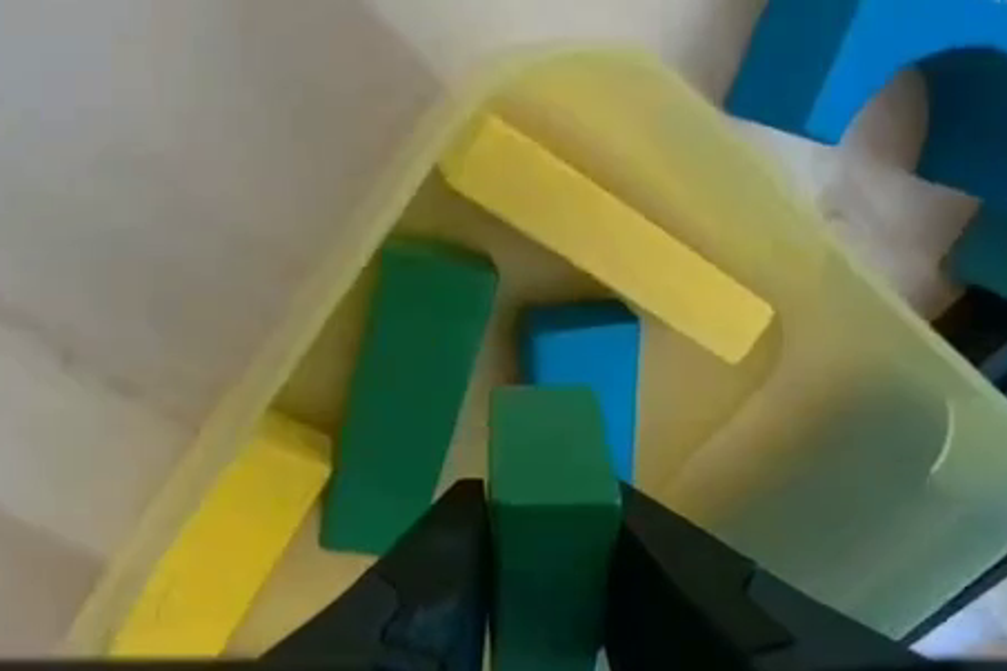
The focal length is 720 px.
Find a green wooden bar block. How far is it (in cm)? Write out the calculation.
Position in the image: (550, 501)
Endpoints: (494, 592), (605, 592)
Size in the image = 605 - 494 = 111 px
True size ≈ 1.4 cm
Distance = focal length · true size / size in the image = 720 · 1.4 / 111 = 9.1 cm
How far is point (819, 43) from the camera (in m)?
0.127
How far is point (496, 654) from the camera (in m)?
0.094
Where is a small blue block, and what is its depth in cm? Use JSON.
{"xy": [583, 354], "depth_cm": 15.8}
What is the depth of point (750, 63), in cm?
14.5
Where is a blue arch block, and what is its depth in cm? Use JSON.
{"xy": [939, 87], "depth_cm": 15.1}
